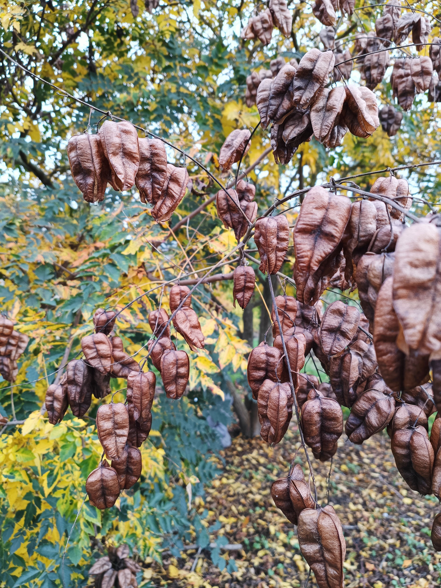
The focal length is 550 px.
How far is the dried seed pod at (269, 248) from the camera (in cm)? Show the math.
Opposite edges: (272, 216), (270, 274)
Physical size: about 4.3 cm
Size in the image = sqrt((272 - 270)^2 + (274 - 216)^2) = 58 px
Depth = focal length * physical size / size in the image = 550 * 4.3 / 58 = 40.8 cm
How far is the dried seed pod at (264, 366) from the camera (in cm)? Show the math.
Opposite edges: (256, 346), (256, 398)
Physical size: about 3.9 cm
Size in the image = 398 - 346 = 52 px
Depth = focal length * physical size / size in the image = 550 * 3.9 / 52 = 41.2 cm
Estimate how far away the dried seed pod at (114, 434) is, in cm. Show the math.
Opposite edges: (112, 402), (112, 459)
Physical size: about 4.3 cm
Size in the image = 459 - 402 = 57 px
Depth = focal length * physical size / size in the image = 550 * 4.3 / 57 = 41.5 cm
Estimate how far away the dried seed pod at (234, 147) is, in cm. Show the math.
Opposite edges: (250, 131), (219, 163)
Physical size: about 4.2 cm
Size in the image = sqrt((250 - 219)^2 + (163 - 131)^2) = 45 px
Depth = focal length * physical size / size in the image = 550 * 4.2 / 45 = 51.3 cm
